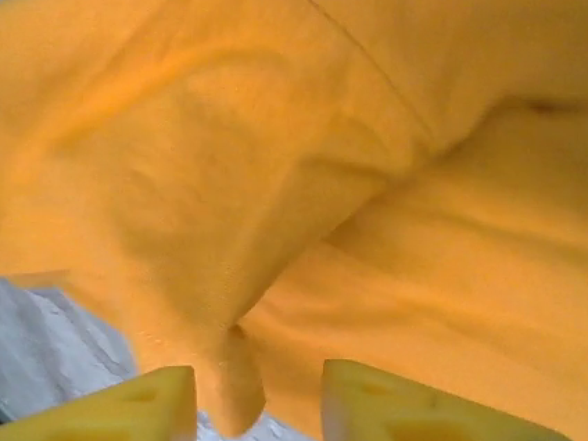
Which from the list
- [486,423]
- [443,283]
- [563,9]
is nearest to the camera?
[486,423]

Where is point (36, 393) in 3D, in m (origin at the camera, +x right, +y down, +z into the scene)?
(-0.133, 0.089, 0.276)

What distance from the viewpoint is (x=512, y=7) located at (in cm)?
13.8

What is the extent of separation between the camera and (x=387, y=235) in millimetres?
162

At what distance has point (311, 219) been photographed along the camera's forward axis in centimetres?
15.7

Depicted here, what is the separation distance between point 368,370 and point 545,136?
0.298 ft

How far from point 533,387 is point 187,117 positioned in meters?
0.12

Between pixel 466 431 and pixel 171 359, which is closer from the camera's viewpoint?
pixel 466 431

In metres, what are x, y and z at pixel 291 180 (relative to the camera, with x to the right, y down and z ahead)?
(-0.001, -0.011, 0.152)

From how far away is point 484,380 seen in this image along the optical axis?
0.518 feet

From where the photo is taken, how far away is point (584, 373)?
0.15m

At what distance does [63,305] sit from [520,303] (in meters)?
0.20

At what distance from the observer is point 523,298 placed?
0.477 ft

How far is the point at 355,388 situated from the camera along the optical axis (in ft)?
0.27

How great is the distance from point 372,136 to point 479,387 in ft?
0.26

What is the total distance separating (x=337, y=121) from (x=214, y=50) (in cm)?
4.2

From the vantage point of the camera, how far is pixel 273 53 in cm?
15.4

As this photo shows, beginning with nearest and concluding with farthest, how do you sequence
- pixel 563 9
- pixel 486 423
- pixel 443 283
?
pixel 486 423, pixel 563 9, pixel 443 283

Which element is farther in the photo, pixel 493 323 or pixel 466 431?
pixel 493 323

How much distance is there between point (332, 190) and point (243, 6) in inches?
2.36

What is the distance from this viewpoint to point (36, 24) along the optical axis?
158 mm

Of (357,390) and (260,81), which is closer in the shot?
(357,390)

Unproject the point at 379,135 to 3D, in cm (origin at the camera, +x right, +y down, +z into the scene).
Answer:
(2.4, -2.4, 15.4)
